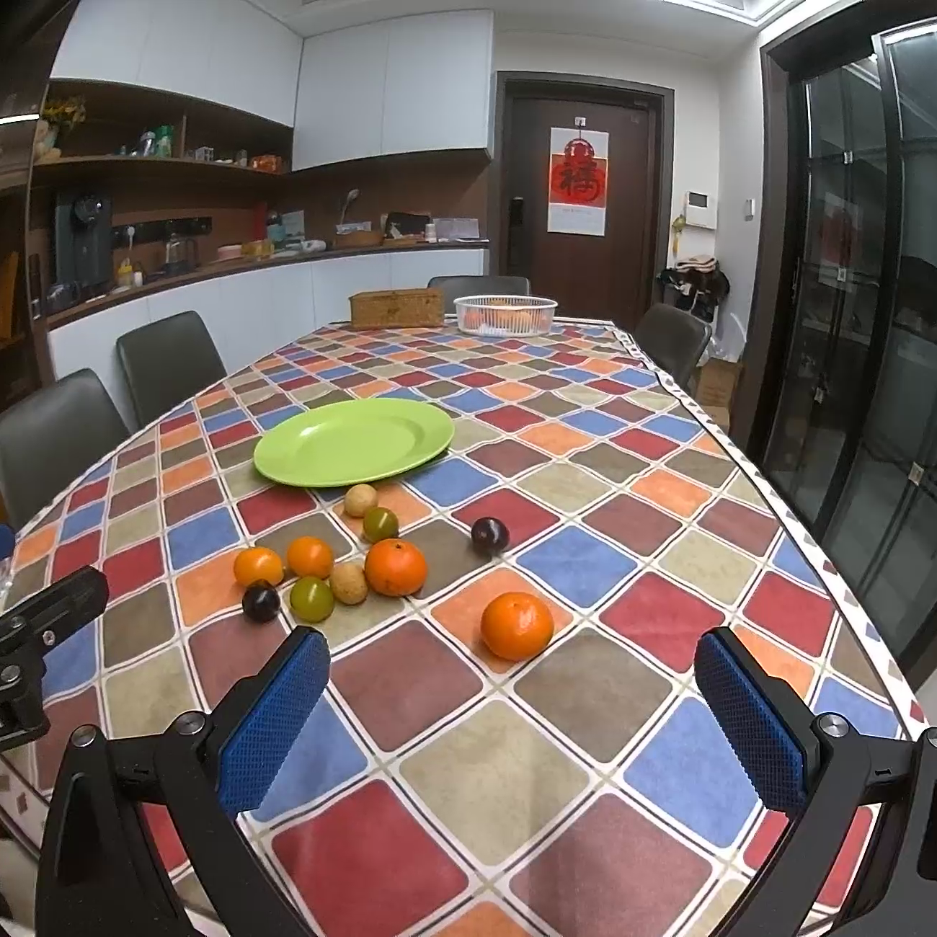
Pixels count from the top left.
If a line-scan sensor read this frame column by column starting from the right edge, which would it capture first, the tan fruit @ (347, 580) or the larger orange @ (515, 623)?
The larger orange
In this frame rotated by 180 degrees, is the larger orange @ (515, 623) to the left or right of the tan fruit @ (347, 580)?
Left
